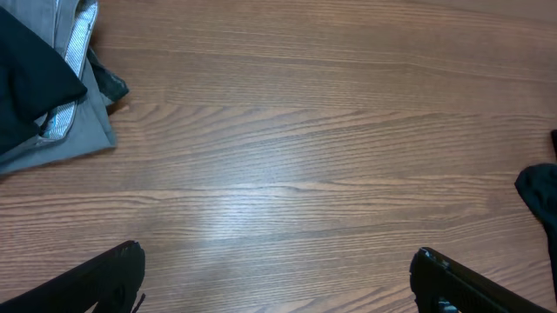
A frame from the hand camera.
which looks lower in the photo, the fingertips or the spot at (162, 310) the spot at (162, 310)
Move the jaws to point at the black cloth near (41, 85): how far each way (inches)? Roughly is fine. left 10 inches, up 0 inches
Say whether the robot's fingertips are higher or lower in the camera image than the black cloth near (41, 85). lower
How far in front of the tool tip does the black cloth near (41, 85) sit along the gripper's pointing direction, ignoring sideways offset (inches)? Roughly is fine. 9 inches
